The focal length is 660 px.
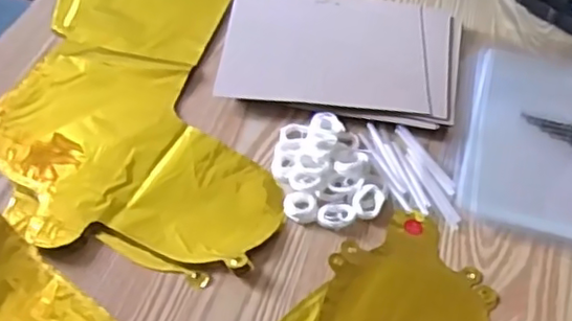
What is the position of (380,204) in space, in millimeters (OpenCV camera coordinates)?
(76, 35, 521)

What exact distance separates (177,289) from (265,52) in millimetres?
258

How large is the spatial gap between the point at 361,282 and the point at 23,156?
0.962 feet

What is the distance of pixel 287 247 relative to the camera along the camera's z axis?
0.50 m

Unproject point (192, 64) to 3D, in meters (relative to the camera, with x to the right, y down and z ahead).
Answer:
(-0.089, -0.092, 0.644)

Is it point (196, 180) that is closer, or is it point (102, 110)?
point (196, 180)

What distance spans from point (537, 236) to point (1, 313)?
1.296 ft

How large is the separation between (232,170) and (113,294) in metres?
0.14

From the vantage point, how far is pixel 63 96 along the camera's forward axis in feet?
1.97

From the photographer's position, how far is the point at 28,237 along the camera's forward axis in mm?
496

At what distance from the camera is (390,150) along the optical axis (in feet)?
1.85

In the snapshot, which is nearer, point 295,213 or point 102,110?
point 295,213

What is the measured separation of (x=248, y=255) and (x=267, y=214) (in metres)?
0.04

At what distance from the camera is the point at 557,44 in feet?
2.29

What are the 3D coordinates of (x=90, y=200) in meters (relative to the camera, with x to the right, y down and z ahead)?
(-0.148, 0.031, 0.516)

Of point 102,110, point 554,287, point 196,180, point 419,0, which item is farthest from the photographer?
point 419,0

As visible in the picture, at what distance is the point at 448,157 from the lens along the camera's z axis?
0.57 m

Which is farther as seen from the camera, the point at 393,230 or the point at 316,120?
the point at 316,120

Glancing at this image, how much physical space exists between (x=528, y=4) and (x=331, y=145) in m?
0.33

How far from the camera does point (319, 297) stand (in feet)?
1.54

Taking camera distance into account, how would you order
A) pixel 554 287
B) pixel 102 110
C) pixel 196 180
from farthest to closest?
pixel 102 110, pixel 196 180, pixel 554 287

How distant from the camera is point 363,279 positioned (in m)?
0.48

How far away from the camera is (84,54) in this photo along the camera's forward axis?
2.106 ft
